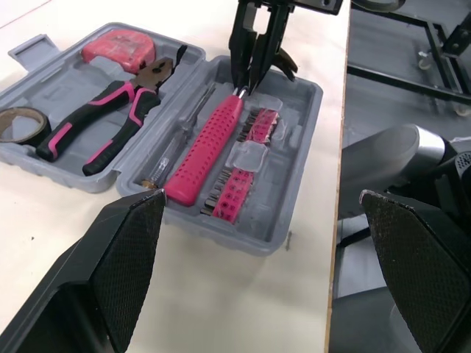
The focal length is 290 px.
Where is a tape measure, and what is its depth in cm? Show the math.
Location: (118, 48)
Edge pixels: (91, 41), (155, 57)
Size in pixels = sqrt((155 - 91)^2 + (57 - 41)^2) = 66 px
Actual size ≈ 6.4 cm
Depth = focal length * actual size / size in pixels = 290 * 6.4 / 66 = 28.1 cm
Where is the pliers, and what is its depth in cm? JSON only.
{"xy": [82, 120], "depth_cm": 22.5}
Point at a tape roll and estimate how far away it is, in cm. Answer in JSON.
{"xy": [15, 121], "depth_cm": 22.1}
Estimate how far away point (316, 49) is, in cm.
39.0
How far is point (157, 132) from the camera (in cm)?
22.7
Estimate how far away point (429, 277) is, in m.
0.068
